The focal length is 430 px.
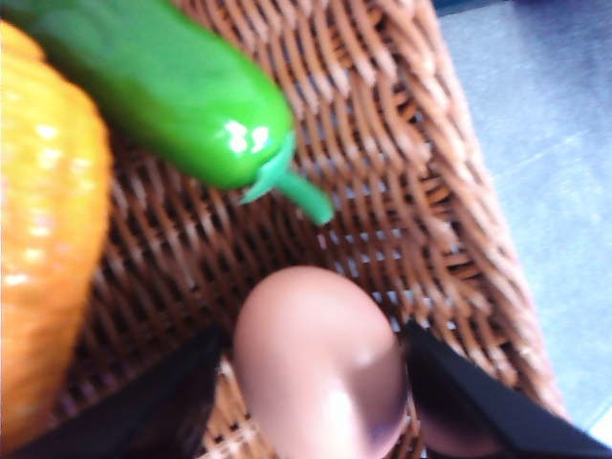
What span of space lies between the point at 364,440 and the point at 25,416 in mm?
66

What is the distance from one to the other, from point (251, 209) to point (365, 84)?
0.05 meters

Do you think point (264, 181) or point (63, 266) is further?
point (264, 181)

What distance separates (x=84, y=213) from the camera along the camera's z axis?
3.27 inches

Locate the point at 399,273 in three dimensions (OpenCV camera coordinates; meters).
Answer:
(0.023, 0.013, 0.125)

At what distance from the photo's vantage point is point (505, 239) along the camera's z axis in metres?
0.11

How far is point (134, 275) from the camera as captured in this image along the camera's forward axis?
0.399 feet

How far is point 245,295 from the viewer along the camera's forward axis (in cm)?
13.6

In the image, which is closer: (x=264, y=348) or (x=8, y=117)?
(x=8, y=117)

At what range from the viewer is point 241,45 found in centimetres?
12.1

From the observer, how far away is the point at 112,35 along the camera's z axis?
8.9cm

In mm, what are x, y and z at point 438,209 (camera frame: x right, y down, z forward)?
(30, -5, 110)

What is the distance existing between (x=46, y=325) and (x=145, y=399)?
23 mm

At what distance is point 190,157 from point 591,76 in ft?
0.74

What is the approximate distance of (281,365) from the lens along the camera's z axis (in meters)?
0.10

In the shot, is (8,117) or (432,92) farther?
(432,92)

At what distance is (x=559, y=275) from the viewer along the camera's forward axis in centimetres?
21.8

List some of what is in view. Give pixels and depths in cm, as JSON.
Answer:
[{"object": "wicker basket", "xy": [403, 144], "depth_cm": 10.8}, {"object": "pinkish-brown egg", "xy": [316, 369], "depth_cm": 9.7}, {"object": "green vegetable", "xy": [172, 86], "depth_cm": 9.1}]
